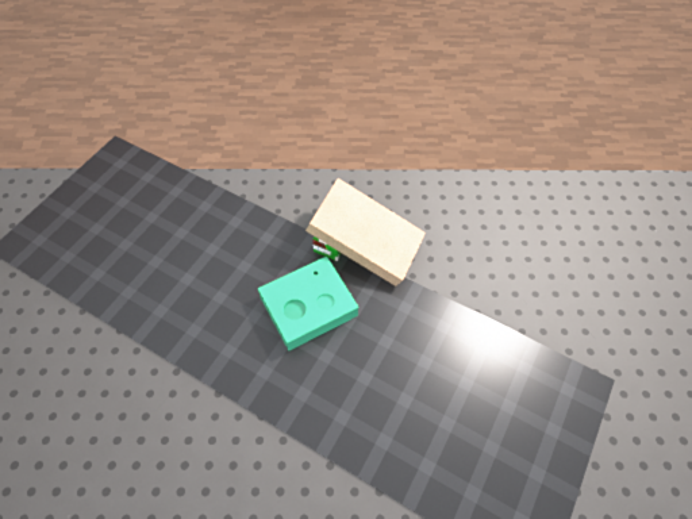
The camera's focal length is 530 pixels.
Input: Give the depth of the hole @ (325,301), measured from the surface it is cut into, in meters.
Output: roughly 0.003 m
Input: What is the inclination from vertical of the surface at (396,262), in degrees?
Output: roughly 70 degrees
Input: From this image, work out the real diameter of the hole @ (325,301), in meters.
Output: roughly 0.019 m
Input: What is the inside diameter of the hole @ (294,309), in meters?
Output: roughly 0.024 m
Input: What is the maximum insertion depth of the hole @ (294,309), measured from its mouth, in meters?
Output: roughly 0.006 m
